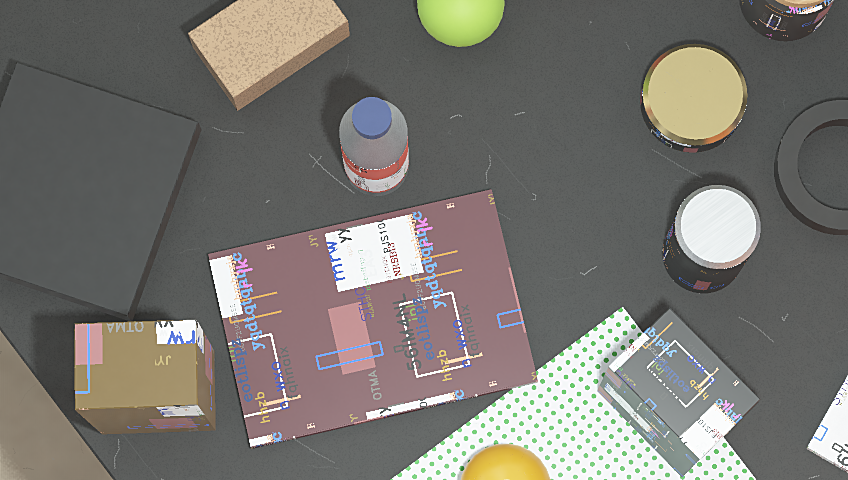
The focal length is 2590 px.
Along the camera's viewing axis, the spot at column 390, row 169 is 204 cm out.
The book at pixel column 372, row 319 appears at a camera distance of 209 cm.
The distance between the lens and the bottle at pixel column 374, row 146 is 198 cm.
Looking through the camera, the spot at column 497, row 287 is about 210 cm away.
